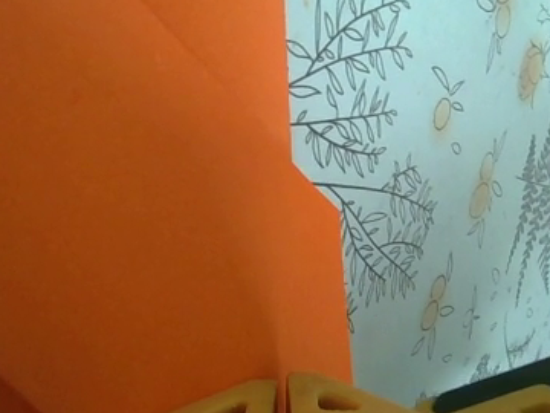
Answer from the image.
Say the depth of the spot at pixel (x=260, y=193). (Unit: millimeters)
84 mm
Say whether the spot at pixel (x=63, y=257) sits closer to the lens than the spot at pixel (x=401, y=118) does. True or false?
True
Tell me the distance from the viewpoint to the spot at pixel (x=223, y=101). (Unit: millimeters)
75 mm
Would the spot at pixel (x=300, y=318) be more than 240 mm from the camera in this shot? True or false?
False
